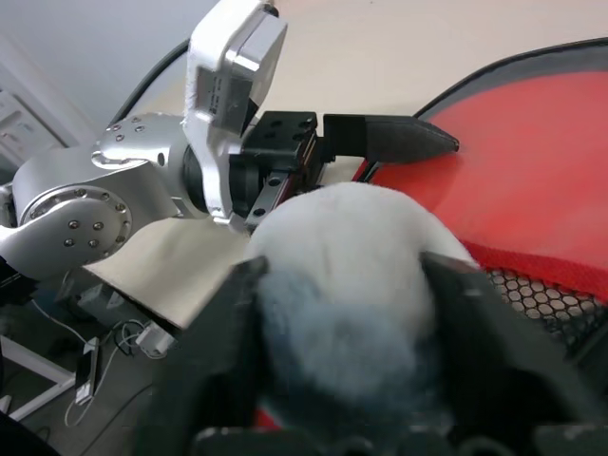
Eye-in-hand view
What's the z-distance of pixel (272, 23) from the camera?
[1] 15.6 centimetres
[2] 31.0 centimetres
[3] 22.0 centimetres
1

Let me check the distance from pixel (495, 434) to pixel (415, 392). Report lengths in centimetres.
1.6 centimetres

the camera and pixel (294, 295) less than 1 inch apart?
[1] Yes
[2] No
2

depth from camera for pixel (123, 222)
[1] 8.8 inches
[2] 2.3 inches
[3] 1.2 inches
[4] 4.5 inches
1

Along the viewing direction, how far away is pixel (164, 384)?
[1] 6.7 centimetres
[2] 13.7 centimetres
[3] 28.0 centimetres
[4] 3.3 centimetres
1

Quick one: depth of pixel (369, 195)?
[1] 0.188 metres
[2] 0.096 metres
2

